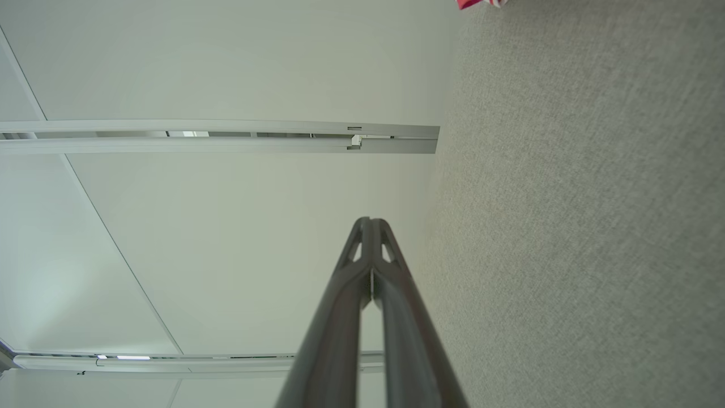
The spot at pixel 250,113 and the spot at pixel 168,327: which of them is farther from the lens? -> The spot at pixel 168,327, it's more distant.
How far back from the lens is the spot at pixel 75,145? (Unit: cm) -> Around 65.3 cm.
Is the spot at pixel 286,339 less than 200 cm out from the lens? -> Yes
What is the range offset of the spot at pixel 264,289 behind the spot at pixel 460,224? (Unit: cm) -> It's 60.0 cm deeper.
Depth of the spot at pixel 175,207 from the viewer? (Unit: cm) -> Maybe 75.1 cm.
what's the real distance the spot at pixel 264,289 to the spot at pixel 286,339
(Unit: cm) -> roughly 27.6 cm
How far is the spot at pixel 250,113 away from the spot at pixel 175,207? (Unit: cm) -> It's about 35.7 cm.
